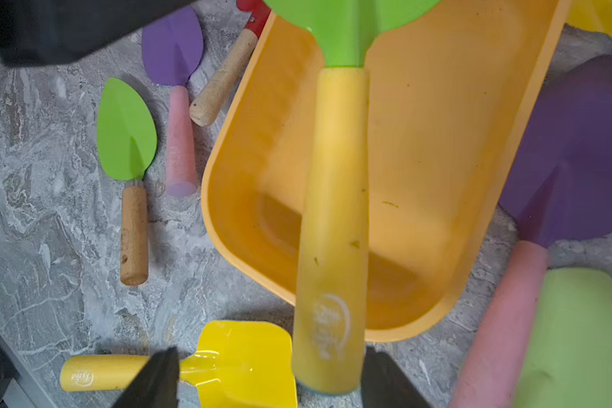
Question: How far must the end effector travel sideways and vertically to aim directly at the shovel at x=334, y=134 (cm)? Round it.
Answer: 2 cm right, 4 cm up

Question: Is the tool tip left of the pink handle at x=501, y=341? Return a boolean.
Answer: true

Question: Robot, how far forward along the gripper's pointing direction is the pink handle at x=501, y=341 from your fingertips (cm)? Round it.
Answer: approx. 8 cm

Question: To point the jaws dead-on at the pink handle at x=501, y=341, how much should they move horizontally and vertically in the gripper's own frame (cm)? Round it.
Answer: 12 cm right, 8 cm down

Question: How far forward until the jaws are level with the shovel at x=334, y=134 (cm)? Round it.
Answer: approx. 5 cm

